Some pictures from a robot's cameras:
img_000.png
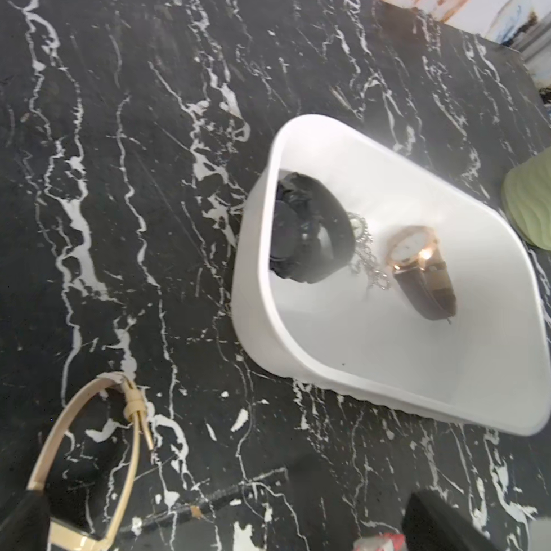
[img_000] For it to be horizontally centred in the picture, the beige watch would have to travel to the left.
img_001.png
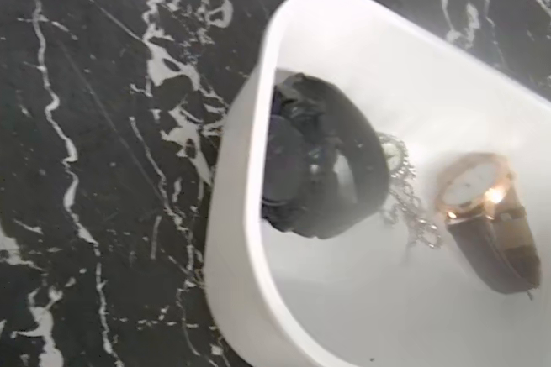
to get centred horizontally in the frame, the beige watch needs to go left.
